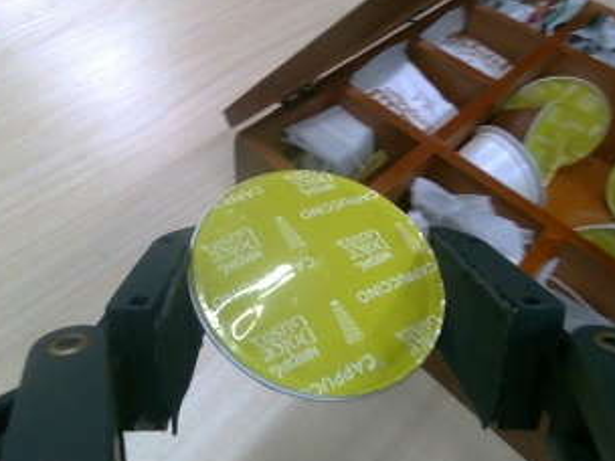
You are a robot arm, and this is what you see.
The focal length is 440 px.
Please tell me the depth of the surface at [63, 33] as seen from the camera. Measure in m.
0.311 meters
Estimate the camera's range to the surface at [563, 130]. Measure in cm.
24.9 centimeters
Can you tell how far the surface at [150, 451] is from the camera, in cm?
17.2 centimeters
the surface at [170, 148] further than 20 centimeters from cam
yep
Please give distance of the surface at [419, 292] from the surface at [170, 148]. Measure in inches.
8.5 inches
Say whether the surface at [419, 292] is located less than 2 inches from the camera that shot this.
nope
